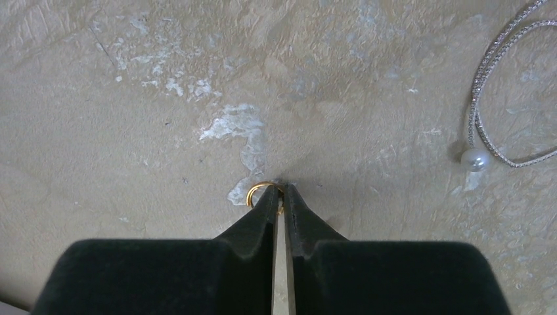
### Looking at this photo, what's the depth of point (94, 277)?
approx. 3.1 cm

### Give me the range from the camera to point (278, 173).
approx. 15.0 cm

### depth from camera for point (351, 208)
approx. 15.4 cm

